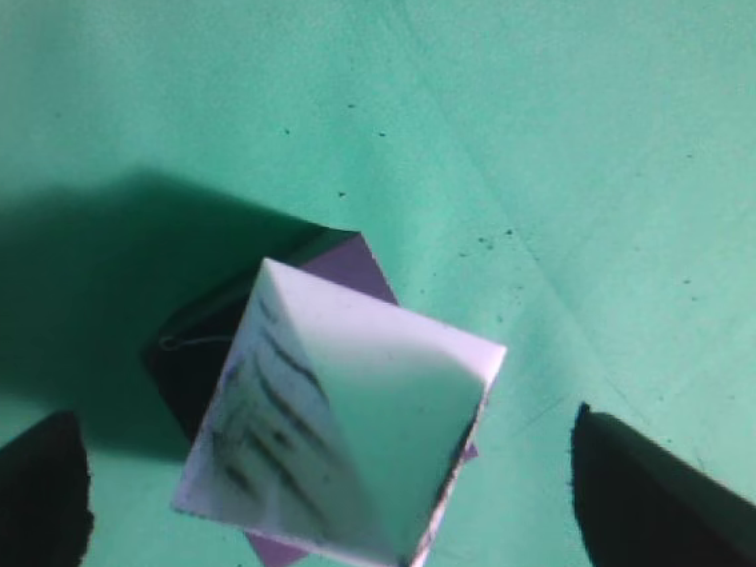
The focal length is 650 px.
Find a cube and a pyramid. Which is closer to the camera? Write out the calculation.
Cube: pixel (190, 354), depth ≈ 16.1 cm
Pyramid: pixel (343, 422), depth ≈ 12.3 cm
Depths: 12.3 < 16.1
Answer: pyramid
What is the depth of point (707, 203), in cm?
23.9
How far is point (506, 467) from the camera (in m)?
0.235
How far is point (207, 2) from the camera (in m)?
0.218
